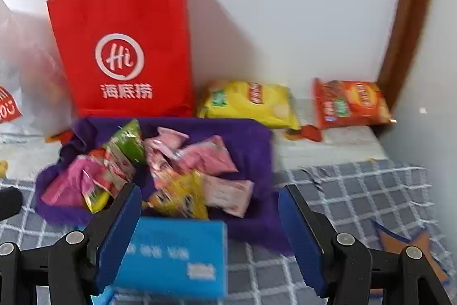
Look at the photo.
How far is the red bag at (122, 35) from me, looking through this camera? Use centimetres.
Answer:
Around 35.5cm.
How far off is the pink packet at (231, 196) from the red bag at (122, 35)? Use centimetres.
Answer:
roughly 28.5cm
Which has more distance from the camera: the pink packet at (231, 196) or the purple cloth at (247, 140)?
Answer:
That's the purple cloth.
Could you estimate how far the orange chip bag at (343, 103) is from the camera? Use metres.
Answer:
0.476m from the camera.
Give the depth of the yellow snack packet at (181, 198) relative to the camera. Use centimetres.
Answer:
The yellow snack packet at (181, 198) sits about 30.2cm away.
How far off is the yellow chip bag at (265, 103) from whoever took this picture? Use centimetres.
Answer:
The depth is 47.5cm.
